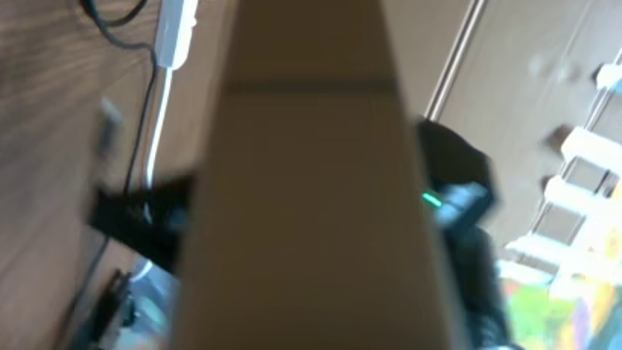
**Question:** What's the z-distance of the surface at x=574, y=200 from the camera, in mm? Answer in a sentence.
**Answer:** The surface at x=574, y=200 sits 1067 millimetres from the camera.

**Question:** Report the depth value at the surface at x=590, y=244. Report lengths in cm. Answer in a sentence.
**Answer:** The surface at x=590, y=244 appears at a camera distance of 111.7 centimetres.

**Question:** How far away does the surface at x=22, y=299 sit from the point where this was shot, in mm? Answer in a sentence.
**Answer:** Along the camera's viewing axis, the surface at x=22, y=299 is 379 millimetres out.

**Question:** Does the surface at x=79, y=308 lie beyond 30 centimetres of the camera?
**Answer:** Yes.

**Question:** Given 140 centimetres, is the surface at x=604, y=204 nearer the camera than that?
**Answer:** Yes.

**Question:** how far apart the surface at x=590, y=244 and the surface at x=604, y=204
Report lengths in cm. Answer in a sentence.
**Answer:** distance from the surface at x=590, y=244 to the surface at x=604, y=204 is roughly 10.5 centimetres

